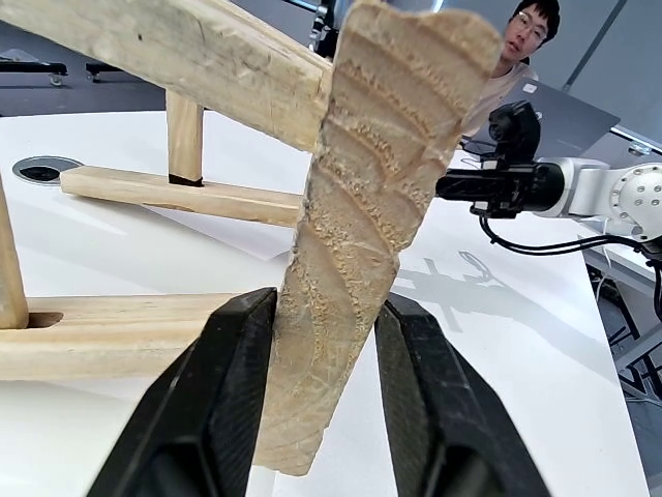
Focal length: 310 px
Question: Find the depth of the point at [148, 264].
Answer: 25.4cm

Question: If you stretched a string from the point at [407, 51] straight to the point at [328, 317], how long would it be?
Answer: 6.6cm

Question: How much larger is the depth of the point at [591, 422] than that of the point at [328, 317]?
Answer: 19.3cm

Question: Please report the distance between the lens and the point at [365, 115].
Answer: 7.1cm

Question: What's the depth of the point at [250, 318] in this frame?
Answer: 7.7cm

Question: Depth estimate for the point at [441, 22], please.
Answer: 6.4cm

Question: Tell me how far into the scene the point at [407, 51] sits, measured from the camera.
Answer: 6.6cm

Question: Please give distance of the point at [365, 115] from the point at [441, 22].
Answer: 2.2cm

